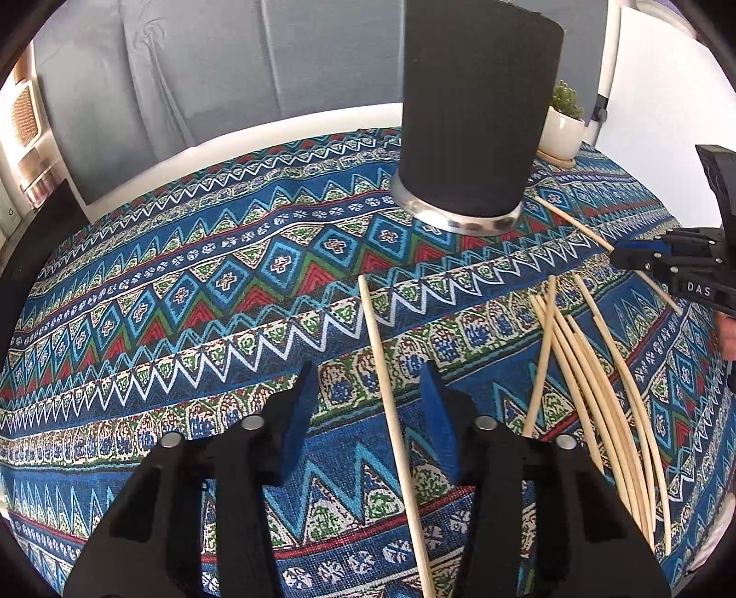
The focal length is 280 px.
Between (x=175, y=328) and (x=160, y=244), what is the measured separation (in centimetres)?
10.2

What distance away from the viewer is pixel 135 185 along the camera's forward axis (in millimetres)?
322

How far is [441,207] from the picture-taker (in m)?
0.189

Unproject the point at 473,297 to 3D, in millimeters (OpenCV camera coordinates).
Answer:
(61, -1, 156)

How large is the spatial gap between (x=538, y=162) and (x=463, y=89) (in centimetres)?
22.9

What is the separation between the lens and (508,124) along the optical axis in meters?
0.130

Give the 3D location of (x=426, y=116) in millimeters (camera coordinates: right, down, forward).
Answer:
(37, -115, 148)

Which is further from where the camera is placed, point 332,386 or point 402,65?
point 402,65

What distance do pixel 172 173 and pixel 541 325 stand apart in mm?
504

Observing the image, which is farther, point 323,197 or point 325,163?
point 325,163

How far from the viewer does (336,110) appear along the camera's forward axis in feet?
1.219

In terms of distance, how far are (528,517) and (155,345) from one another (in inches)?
8.61

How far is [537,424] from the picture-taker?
0.109 meters

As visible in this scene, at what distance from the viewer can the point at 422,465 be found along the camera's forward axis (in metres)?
0.103

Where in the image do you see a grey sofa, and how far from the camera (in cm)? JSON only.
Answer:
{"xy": [207, 83], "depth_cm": 26.0}

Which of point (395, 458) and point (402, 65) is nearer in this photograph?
point (395, 458)

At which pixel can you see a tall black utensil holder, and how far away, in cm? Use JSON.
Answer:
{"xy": [474, 120], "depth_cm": 13.3}

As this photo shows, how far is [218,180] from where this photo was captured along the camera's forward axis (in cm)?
24.9

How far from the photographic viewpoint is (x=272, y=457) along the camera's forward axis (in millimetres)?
67
